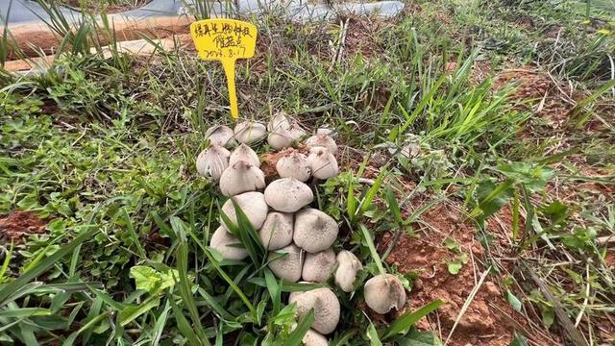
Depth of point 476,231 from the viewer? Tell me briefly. The estimated depth of point 476,231 from the camera is 20.4 in.
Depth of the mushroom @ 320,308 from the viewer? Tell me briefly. The estimated depth of the mushroom @ 320,308 from the camera is 17.3 in.
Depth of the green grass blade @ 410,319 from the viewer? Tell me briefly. The estimated depth of the green grass blade @ 410,319 from the camera is 16.8 in.
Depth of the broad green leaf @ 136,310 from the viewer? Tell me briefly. The estimated depth of the broad green leaf @ 136,310 from the camera is 17.0 in.
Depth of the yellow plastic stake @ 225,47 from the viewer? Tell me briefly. The estimated depth of the yellow plastic stake @ 225,47 from the camera is 25.6 in.
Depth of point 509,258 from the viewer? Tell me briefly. The estimated depth of point 509,258 from the camera is 20.1 in.
